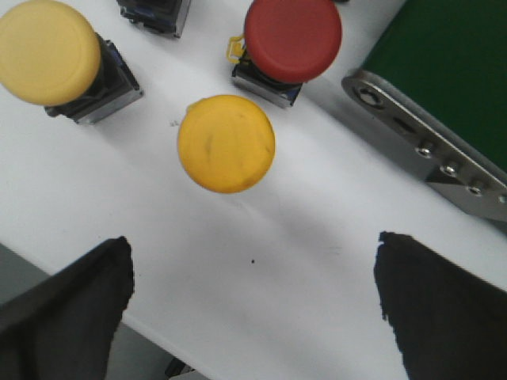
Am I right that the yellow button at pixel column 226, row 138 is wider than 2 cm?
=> Yep
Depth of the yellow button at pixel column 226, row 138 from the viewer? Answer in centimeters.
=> 15.0
